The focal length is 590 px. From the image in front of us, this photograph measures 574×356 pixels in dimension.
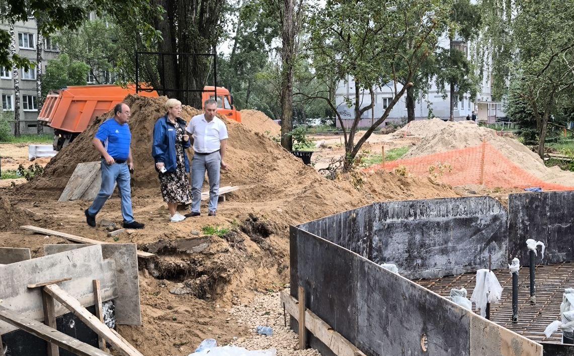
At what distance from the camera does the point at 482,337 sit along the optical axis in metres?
3.44

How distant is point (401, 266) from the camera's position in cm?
806

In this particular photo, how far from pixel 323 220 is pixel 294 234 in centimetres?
68

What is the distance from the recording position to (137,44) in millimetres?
16359

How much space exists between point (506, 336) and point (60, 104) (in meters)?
21.3

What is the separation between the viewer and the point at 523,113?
30438 millimetres

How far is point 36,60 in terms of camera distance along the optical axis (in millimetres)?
40844

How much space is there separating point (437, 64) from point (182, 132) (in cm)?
3648

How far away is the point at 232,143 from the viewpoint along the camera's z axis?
11945 millimetres

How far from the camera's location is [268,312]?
22.2 feet

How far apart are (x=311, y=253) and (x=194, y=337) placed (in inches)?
60.4

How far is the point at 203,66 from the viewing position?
43.7 ft

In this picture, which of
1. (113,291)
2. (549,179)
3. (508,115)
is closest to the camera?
(113,291)

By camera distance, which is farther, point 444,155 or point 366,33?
point 444,155

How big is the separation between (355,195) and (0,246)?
21.1 feet

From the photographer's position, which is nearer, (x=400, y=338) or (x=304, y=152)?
(x=400, y=338)

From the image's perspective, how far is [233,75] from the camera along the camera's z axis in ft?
147

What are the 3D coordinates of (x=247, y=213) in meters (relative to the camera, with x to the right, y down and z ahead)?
(-0.58, 0.52, 8.63)

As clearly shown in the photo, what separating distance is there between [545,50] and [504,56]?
519 inches

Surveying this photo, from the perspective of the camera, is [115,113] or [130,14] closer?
[115,113]

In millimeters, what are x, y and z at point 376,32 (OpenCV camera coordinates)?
(2031, -3316, 13359)

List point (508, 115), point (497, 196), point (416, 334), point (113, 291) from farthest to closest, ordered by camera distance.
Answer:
point (508, 115) > point (497, 196) > point (113, 291) > point (416, 334)

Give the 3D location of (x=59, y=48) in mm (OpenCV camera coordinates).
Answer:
(-16682, -9501, 42875)
